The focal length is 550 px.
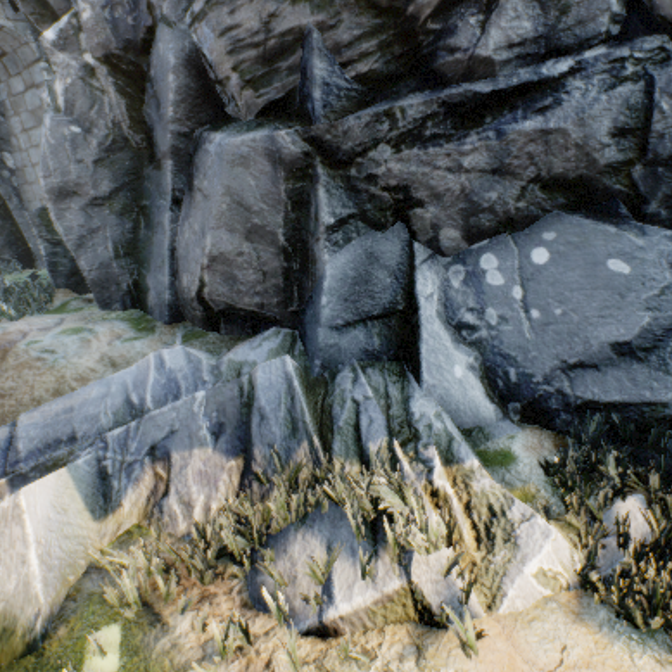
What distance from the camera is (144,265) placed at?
8.38m

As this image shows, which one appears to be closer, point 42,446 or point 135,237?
point 42,446

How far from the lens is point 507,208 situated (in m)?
5.71

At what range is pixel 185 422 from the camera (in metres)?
5.35

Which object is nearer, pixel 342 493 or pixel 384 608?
pixel 384 608

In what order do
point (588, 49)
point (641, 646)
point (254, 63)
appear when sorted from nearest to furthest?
1. point (641, 646)
2. point (588, 49)
3. point (254, 63)

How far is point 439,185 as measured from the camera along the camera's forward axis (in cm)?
581

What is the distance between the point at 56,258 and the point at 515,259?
865cm

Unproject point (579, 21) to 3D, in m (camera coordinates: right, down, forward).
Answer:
(2.51, -3.23, 5.15)

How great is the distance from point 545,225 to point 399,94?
2.17 metres

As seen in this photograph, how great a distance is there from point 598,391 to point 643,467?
2.24ft

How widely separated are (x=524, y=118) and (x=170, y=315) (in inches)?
213

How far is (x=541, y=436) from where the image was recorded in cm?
501

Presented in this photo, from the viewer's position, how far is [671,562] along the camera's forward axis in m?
3.59

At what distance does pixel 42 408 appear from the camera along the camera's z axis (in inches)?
255

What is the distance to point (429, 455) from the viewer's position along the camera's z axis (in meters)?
4.40

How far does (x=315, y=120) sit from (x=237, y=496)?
3.95 m

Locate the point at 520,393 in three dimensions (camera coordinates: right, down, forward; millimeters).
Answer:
(1782, 510, 5348)

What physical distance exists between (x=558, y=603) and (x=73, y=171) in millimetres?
8293

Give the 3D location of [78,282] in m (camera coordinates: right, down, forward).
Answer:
(-4.71, -1.06, 10.37)

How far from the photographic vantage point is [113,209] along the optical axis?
27.5 feet

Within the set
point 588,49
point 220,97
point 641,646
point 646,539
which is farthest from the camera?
point 220,97

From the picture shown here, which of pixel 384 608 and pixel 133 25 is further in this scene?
pixel 133 25
